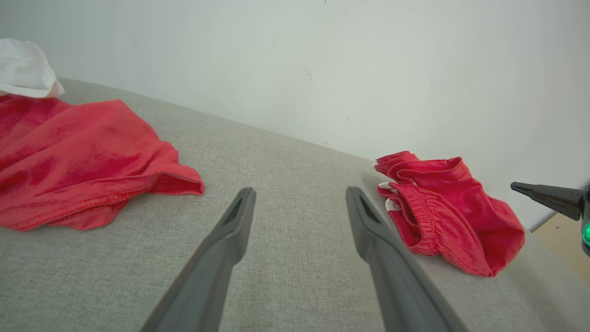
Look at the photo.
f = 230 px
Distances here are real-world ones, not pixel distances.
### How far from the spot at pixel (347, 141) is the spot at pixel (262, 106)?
0.289 m.

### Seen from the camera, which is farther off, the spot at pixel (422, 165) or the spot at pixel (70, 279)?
The spot at pixel (422, 165).

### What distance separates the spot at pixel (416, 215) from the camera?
0.236 m.

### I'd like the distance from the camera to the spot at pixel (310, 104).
0.647 m.

